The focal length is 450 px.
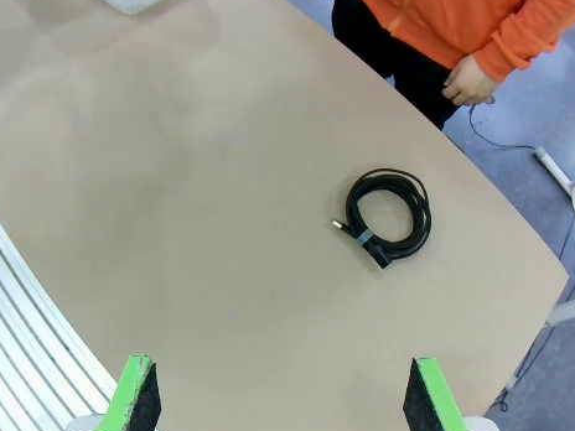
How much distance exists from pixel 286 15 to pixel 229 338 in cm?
55.3

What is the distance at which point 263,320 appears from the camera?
535 mm

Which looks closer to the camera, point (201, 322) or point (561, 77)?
point (201, 322)

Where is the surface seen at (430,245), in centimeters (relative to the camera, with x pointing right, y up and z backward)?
(20.3, -4.1, -61.4)

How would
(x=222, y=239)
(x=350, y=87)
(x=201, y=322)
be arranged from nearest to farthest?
(x=201, y=322)
(x=222, y=239)
(x=350, y=87)

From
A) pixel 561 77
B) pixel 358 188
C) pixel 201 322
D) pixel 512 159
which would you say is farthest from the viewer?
pixel 561 77

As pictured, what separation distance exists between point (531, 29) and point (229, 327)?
690mm

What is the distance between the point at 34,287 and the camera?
0.630 m

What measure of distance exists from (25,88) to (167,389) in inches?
19.91

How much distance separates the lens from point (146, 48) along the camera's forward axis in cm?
66.6

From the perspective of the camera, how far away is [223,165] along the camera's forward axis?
1.990 ft

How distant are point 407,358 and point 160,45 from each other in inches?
23.53

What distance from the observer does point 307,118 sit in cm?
66.0

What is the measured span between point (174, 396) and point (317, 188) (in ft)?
1.085

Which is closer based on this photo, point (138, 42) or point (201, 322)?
point (201, 322)

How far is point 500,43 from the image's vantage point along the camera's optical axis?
71.2 cm

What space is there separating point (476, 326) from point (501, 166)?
1504 mm

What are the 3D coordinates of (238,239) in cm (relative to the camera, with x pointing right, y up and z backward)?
(-6.2, -3.1, -56.9)

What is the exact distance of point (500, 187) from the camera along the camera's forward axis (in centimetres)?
181.1

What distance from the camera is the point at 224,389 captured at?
495mm

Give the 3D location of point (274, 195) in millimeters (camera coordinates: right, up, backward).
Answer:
(-17, 28, -602)

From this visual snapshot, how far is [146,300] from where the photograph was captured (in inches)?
20.46

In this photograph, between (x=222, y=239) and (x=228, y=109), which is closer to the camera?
(x=222, y=239)
